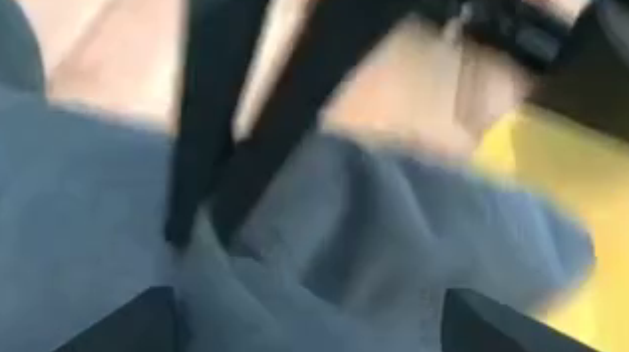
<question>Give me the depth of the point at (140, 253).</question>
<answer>114 mm.</answer>
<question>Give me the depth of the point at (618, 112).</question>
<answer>412 mm.</answer>
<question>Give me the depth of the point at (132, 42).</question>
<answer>367 mm.</answer>
